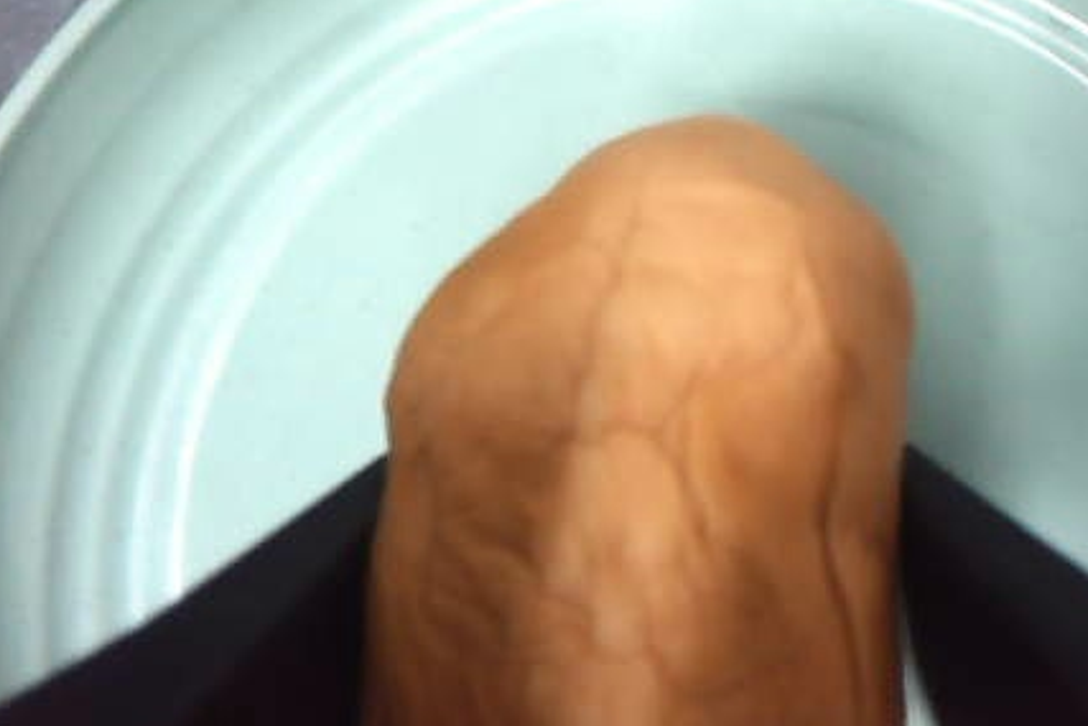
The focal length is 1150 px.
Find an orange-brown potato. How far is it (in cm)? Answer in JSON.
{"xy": [630, 625], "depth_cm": 8.1}
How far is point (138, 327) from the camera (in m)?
0.155
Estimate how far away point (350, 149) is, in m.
0.156
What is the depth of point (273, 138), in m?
0.156
